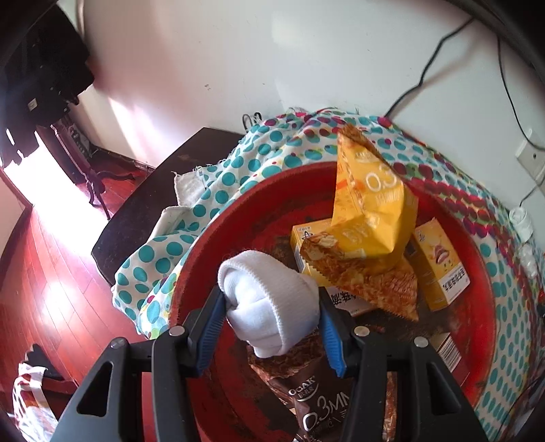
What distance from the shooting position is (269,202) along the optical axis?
0.661 feet

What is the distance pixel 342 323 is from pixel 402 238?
0.224ft

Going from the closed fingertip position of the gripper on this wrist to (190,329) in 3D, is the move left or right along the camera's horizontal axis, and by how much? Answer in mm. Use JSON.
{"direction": "left", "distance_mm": 32}

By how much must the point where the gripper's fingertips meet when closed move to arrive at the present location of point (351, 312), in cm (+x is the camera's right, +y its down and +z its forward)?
(6.1, 2.2, 0.7)

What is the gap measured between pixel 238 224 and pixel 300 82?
13.82 inches

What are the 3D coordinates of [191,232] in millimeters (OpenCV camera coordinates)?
(-130, -4, 337)

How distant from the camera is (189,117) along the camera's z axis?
1.864 ft

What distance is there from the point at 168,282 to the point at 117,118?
111.6 centimetres

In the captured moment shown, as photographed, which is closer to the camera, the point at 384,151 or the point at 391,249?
the point at 391,249

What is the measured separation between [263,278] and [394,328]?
0.150m

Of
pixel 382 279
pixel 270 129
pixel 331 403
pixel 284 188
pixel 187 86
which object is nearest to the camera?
pixel 331 403

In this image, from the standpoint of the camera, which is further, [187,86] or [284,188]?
[187,86]

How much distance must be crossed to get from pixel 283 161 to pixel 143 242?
1.037ft

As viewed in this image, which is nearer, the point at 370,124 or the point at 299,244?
the point at 299,244

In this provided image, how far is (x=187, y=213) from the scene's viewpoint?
0.341 m

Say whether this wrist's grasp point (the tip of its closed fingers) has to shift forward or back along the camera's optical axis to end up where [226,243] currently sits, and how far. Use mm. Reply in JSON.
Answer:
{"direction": "forward", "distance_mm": 50}

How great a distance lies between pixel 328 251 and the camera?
11.5cm

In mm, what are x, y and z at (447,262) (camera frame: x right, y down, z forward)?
(179, 28, 152)

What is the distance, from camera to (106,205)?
3.215 feet

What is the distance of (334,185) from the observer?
0.217m

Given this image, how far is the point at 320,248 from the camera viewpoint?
0.377 feet

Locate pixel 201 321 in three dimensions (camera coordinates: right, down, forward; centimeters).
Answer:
(-2.9, 3.7, 8.1)

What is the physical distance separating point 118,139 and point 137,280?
1203 millimetres

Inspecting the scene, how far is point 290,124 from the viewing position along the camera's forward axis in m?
0.363

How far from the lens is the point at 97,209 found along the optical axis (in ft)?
3.297

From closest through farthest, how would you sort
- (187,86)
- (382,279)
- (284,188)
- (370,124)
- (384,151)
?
1. (382,279)
2. (284,188)
3. (384,151)
4. (370,124)
5. (187,86)

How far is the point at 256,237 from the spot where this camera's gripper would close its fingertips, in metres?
0.080
